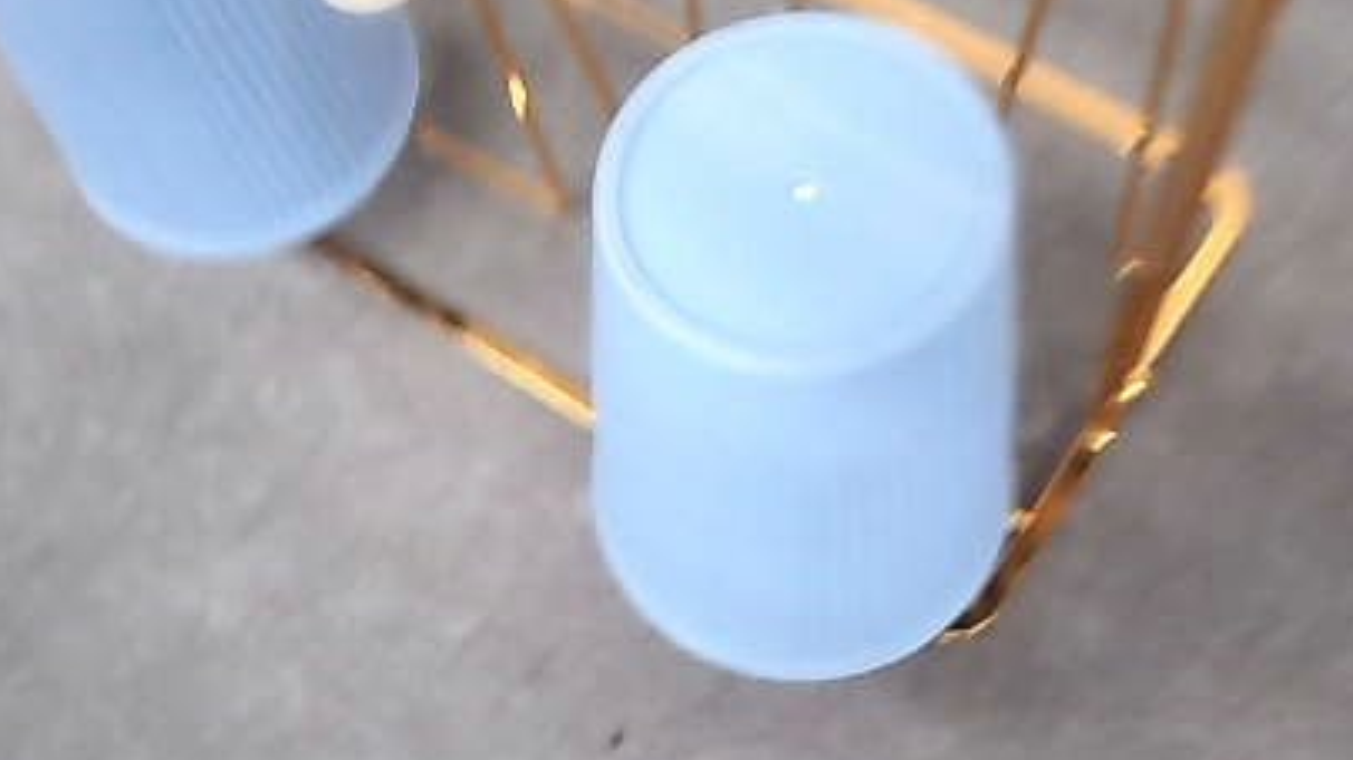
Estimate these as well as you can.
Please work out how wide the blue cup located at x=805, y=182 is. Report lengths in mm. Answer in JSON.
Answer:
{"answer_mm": 60}
